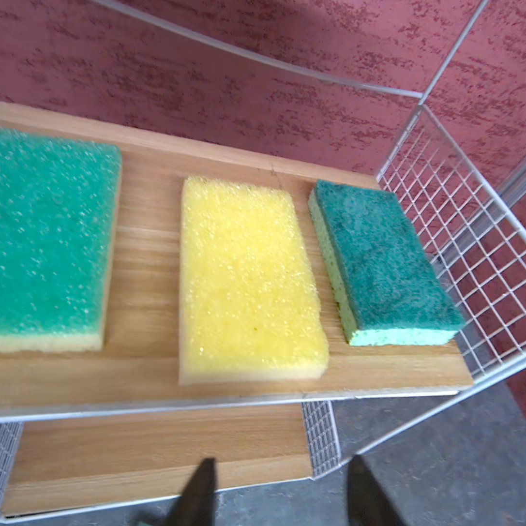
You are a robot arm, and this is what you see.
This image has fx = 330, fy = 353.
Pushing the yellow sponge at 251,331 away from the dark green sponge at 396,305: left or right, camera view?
left
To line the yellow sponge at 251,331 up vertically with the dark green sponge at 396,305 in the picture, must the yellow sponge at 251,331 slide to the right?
yes
